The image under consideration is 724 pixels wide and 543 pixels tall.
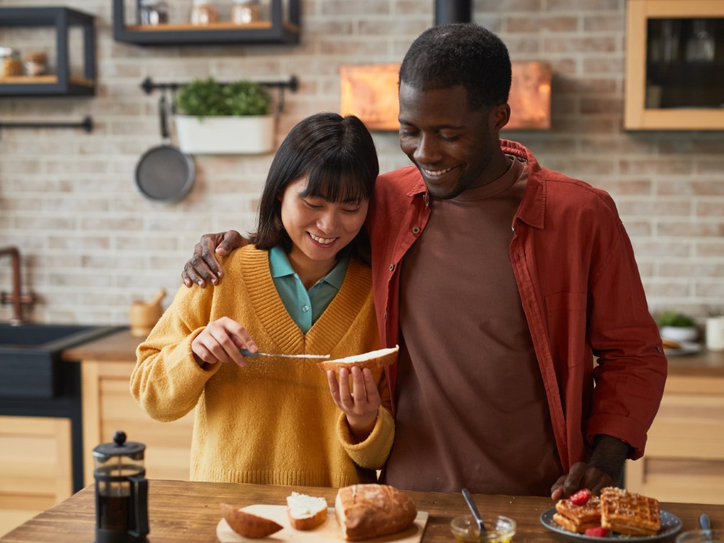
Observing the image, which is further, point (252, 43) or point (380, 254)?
point (252, 43)

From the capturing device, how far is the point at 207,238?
6.67 ft

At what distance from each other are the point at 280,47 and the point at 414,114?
86.7 inches

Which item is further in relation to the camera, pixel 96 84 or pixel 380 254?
pixel 96 84

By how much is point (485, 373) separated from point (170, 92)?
2.45 meters

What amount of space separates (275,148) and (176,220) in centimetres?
51

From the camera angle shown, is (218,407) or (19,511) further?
(19,511)

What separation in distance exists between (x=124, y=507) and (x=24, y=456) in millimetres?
2105

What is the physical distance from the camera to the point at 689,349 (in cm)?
334

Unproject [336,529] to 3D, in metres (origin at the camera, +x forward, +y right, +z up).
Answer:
(1.58, -0.04, -0.43)

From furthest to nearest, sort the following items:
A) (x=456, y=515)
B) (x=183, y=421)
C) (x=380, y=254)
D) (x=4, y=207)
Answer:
(x=4, y=207) > (x=183, y=421) > (x=380, y=254) > (x=456, y=515)

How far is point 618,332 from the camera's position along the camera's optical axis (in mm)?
1895

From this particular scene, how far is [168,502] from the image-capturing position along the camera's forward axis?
1730mm

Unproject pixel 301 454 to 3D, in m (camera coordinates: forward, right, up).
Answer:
(1.90, -0.12, -0.37)

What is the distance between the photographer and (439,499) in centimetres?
174

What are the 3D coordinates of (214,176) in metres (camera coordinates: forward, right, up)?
(3.90, -0.60, 0.39)

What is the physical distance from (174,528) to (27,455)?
203 centimetres

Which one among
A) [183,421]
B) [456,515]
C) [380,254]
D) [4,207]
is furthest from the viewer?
[4,207]

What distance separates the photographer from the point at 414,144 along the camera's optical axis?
1.76m

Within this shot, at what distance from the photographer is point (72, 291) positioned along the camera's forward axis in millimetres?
4045

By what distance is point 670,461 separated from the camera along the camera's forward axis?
10.4 feet

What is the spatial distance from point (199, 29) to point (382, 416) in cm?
227

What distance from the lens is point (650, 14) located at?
3302 millimetres
